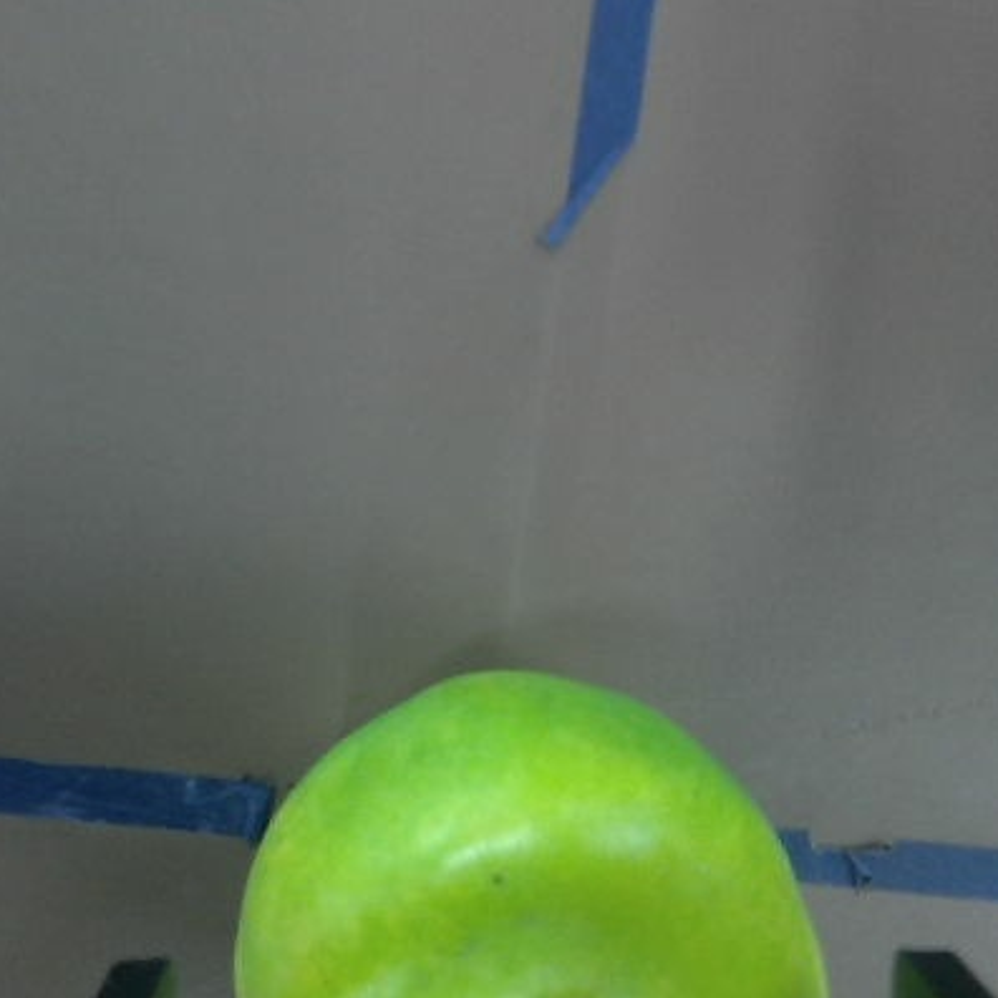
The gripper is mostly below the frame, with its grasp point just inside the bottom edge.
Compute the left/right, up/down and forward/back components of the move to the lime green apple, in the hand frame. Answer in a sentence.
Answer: Go 0.1 cm to the left, 1.3 cm up and 1.6 cm back.
